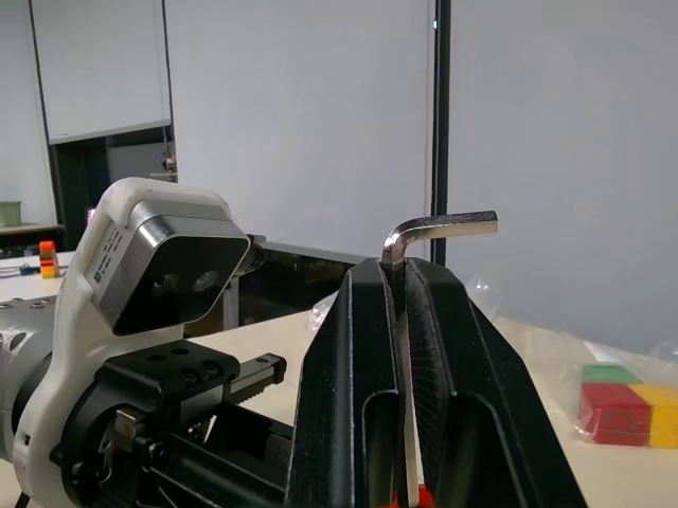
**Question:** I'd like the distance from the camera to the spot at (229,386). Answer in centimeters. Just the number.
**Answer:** 15.4

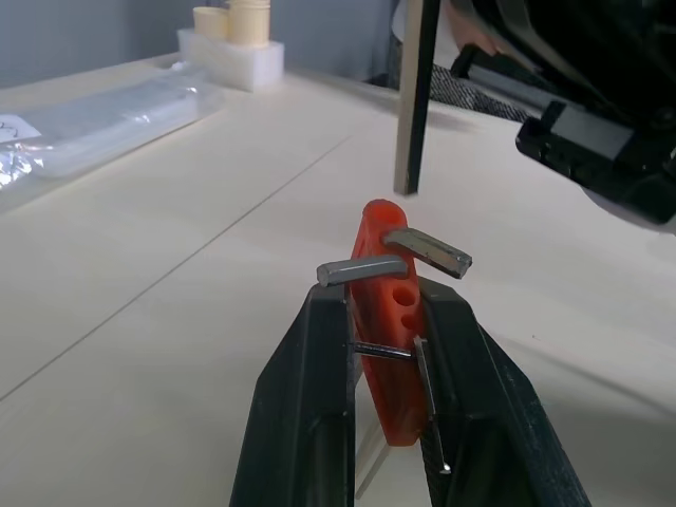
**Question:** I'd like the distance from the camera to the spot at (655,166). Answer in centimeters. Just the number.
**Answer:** 8.9

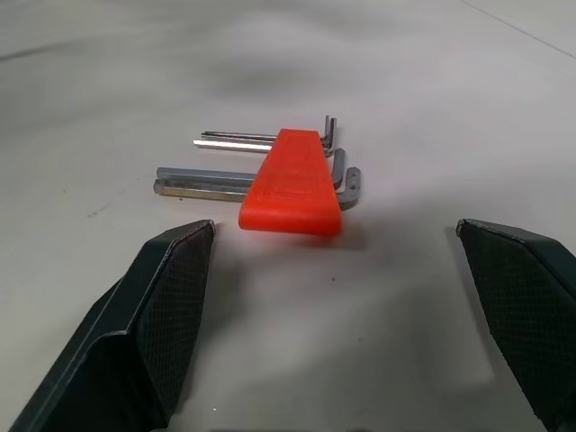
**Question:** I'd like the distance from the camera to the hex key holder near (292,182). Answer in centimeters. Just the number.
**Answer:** 10.6

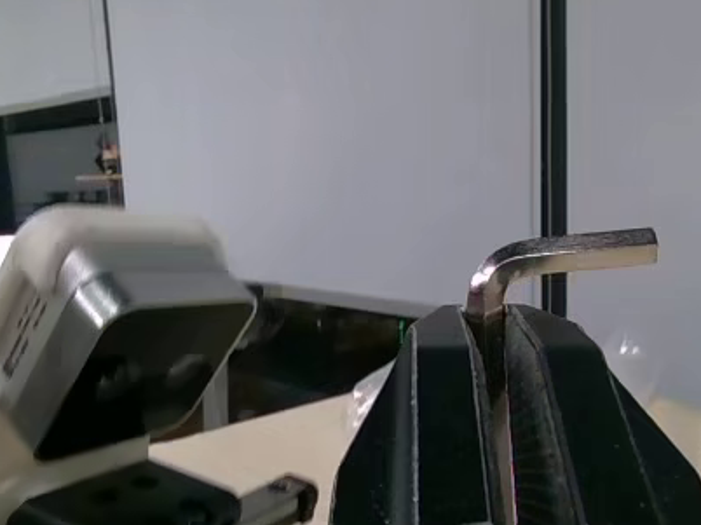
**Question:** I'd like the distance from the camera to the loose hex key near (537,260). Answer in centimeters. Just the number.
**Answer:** 9.3

